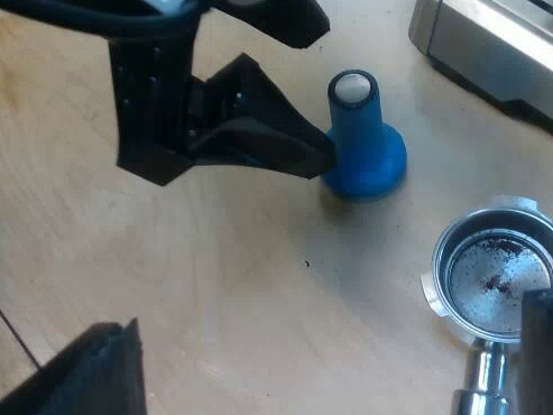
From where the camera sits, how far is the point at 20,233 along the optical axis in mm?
410

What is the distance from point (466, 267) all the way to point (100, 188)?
0.225 meters

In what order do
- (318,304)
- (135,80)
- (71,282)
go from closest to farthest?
(135,80)
(318,304)
(71,282)

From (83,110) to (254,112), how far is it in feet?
0.757

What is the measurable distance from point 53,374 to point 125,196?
329 mm

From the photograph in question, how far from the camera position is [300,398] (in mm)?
333

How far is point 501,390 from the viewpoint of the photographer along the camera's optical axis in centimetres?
28.8

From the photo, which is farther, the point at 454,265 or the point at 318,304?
the point at 318,304

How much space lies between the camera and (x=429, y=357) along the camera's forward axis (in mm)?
331

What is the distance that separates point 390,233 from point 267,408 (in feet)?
0.366

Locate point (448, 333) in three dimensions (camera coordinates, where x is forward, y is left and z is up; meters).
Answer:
(0.335, -0.085, -0.062)

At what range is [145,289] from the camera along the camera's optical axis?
1.237ft

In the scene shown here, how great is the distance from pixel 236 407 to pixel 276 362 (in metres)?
0.029

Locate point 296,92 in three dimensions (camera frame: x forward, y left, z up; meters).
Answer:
(0.428, -0.013, 0.072)

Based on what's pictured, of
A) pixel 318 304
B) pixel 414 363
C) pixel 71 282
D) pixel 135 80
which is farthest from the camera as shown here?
pixel 71 282

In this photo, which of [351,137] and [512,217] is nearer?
[512,217]

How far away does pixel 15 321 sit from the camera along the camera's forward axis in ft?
1.251

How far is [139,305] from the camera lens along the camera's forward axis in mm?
373

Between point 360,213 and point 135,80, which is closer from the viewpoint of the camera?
point 135,80

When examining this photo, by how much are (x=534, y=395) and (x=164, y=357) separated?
272 mm

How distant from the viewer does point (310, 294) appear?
35.8 centimetres

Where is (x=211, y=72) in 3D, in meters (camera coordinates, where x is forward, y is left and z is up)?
(0.448, 0.042, 0.088)

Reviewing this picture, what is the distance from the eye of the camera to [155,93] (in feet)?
0.778
